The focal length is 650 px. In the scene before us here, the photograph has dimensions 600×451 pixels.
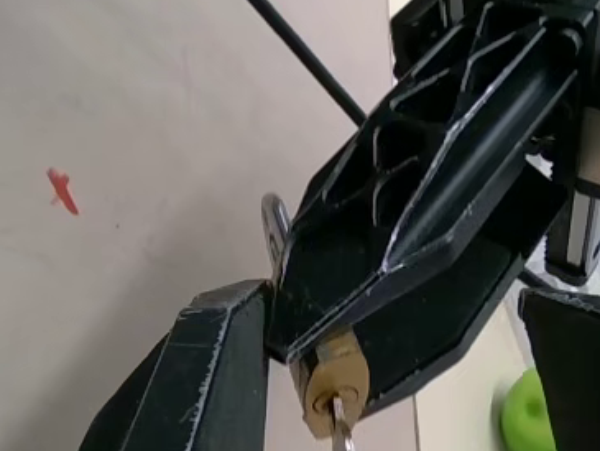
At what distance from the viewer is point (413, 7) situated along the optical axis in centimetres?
13.7

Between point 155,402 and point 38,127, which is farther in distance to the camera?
point 38,127

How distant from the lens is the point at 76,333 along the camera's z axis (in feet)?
0.697

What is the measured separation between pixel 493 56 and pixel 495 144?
0.67 inches

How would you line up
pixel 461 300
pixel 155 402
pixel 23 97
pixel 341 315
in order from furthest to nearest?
pixel 23 97
pixel 461 300
pixel 341 315
pixel 155 402

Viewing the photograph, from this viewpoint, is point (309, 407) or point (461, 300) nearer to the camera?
point (309, 407)

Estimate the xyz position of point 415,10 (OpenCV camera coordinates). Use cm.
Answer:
(2.4, -4.4, 13.5)

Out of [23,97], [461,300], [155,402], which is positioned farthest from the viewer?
[23,97]

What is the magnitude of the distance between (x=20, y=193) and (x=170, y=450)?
0.169 meters

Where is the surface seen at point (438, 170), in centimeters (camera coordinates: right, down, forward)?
(2.0, -0.8, 9.4)

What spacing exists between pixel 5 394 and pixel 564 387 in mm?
158

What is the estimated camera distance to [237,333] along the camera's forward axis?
0.087m

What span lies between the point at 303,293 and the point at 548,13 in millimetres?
64

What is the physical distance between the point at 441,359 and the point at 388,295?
1.28 inches

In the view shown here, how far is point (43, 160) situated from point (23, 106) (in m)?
0.018

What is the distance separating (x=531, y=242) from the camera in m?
0.133

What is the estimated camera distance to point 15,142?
0.216 metres

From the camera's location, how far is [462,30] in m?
0.116

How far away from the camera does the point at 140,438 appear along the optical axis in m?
0.064

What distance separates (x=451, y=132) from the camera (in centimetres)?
9.5

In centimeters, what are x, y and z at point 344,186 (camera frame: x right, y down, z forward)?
(0.7, -0.6, 10.5)

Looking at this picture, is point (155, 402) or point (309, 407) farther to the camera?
point (309, 407)

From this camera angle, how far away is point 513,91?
0.104 metres
